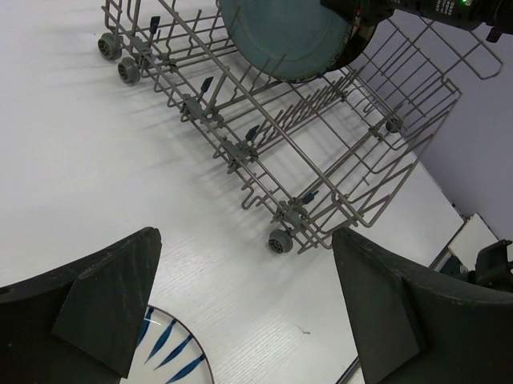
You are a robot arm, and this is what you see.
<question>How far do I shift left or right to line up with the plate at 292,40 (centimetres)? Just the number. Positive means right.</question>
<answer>6.0</answer>
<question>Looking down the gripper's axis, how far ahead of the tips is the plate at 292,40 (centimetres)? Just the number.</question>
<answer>41.1</answer>
